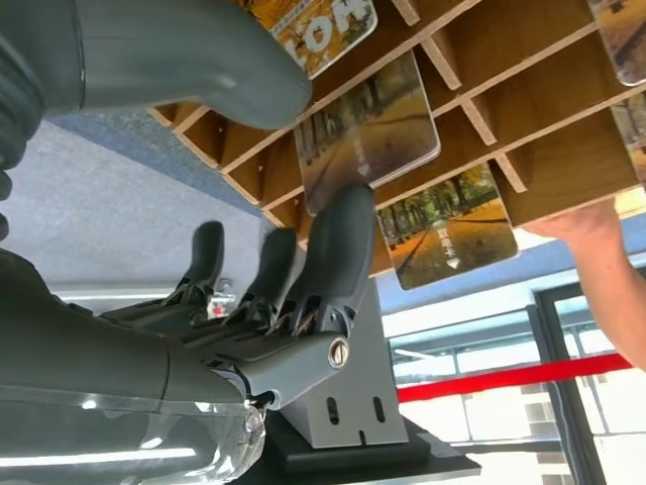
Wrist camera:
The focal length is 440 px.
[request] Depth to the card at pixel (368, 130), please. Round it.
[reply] about 14 cm
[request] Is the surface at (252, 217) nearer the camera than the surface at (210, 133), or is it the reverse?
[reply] the surface at (210, 133)
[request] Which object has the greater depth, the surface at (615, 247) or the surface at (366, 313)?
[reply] the surface at (366, 313)
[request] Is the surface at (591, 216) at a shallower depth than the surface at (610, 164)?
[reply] nope
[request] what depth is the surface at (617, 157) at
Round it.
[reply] about 15 cm
